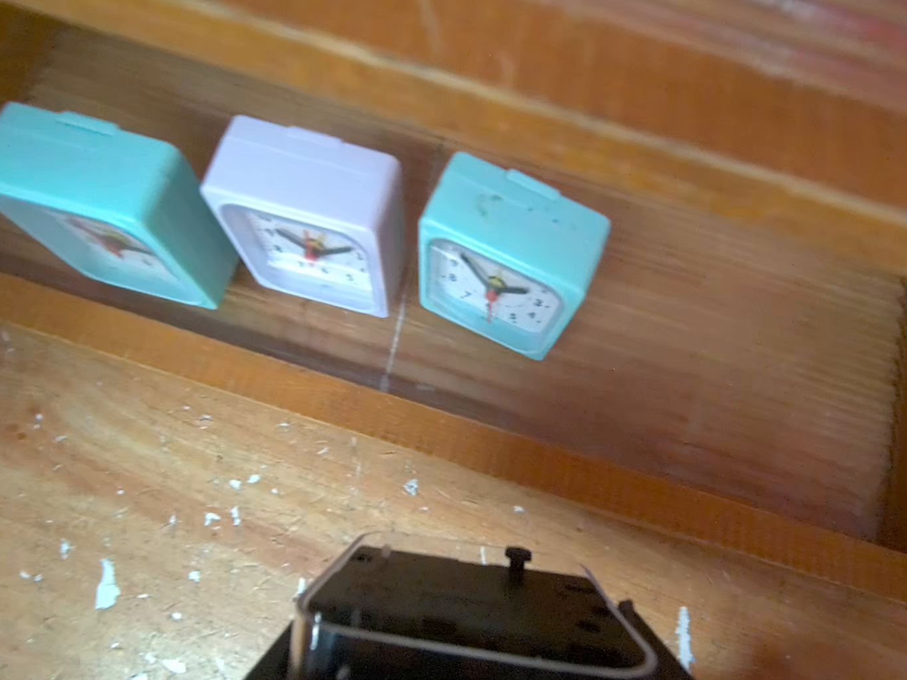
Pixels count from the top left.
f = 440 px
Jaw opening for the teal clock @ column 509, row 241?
Approximately 5.9 centimeters

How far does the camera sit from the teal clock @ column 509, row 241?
Approximately 14.6 centimeters

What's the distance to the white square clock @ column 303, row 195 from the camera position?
Approximately 14.5 centimeters

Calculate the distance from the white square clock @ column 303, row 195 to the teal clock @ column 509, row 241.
Approximately 6.9 centimeters

